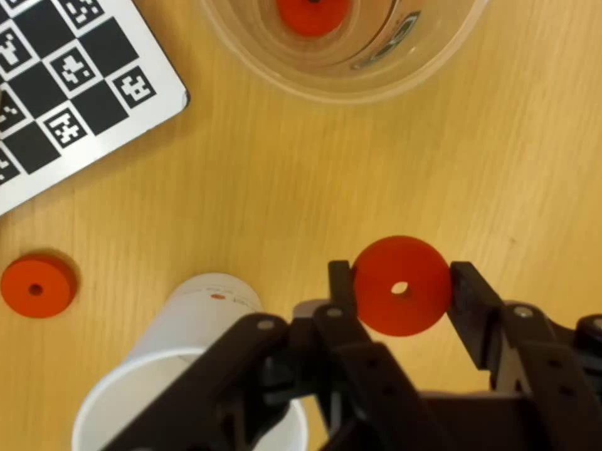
Operator: What distance separates the surface at <26, 71> from the surface at <237, 216>? In centimetres, please. No need to be exact.
Robot: 12
Operator: distance camera the surface at <557, 419>
In centimetres, please. No need to be exact.
Robot: 8
Operator: Tell me how much more distant the surface at <26, 71> is than the surface at <189, 399>. In centimetres, please. No need to be exact.
Robot: 13
Operator: Quick one: depth of the surface at <237, 216>? In centimetres, please. No need to be exact.
Robot: 27
Operator: Q: distance between the surface at <186, 37> and the surface at <22, 129>? In centimetres, please. No need to be exact.
Robot: 9
Operator: How long would a straight line from the surface at <557, 419> to the surface at <519, 32> be? In centimetres, please. No need to be exact.
Robot: 24
Operator: How far into the scene is the surface at <186, 37>, counting from the camera? In centimetres, please. No need to be exact.
Robot: 24
Operator: Can you tell how far the surface at <22, 129> is from the camera? In centimetres, please. No need to be exact.
Robot: 23
